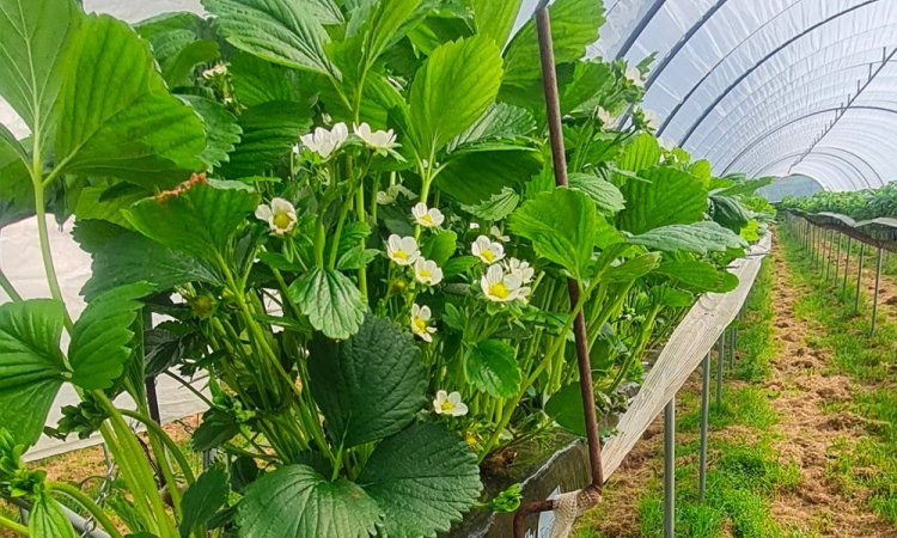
I want the one farther from the camera, the green stem at (534, 376) or the spot at pixel (551, 205).
A) the green stem at (534, 376) B) the spot at pixel (551, 205)
-> A)
Distance of the flower cluster at (340, 138) from camera < 0.3 m?
A) No B) Yes
-> A)
How far apart, point to point, are the spot at pixel (402, 441) and the spot at pixel (360, 417)?
A) 0.035 m B) 0.072 m C) 0.050 m
-> A)
What's the camera depth reading for the spot at pixel (360, 417)?
A) 0.674 m B) 1.344 m C) 2.683 m
-> A)
does the camera sit more than 0.5 m from the spot at pixel (402, 441)
A) Yes B) No
-> A)
Say the depth of the spot at pixel (380, 421).
A) 0.669 m B) 0.949 m
-> A)
